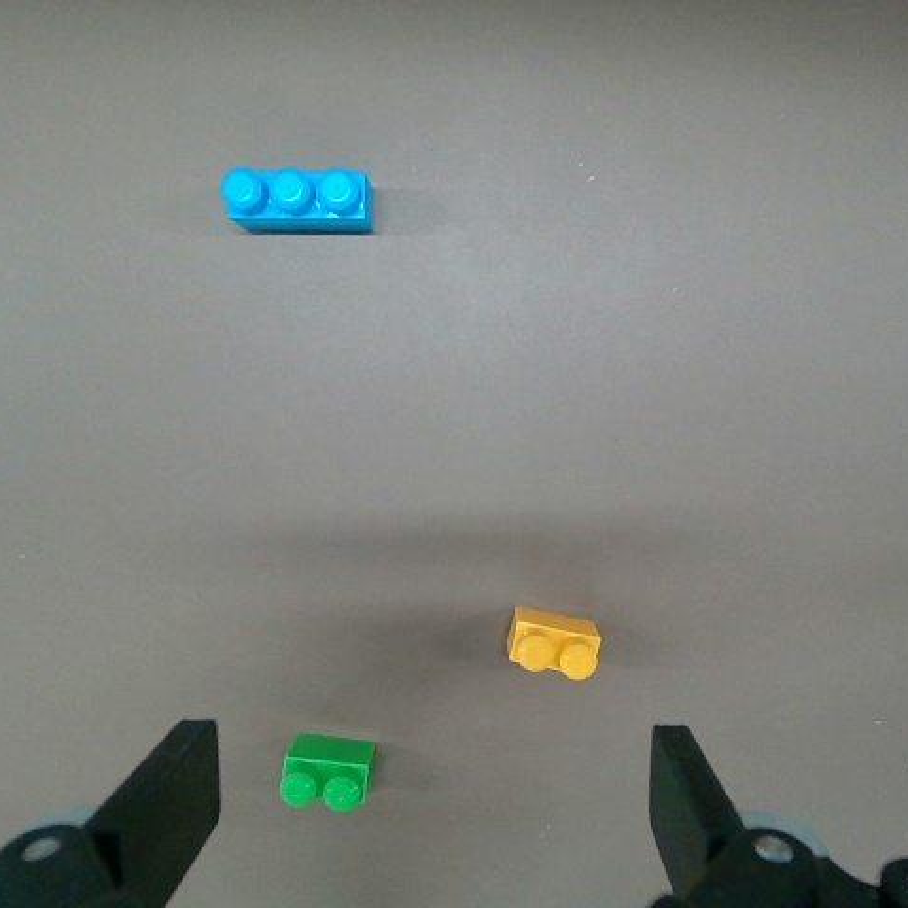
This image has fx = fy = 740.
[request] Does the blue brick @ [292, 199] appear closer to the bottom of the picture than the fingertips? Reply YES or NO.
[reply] NO
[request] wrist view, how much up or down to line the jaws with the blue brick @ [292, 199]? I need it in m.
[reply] up 0.206 m
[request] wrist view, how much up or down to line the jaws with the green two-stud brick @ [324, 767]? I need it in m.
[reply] down 0.192 m
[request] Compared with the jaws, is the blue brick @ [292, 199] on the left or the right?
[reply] left
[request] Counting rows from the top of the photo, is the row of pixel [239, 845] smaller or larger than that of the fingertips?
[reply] larger
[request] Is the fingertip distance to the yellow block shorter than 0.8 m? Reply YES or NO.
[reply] YES
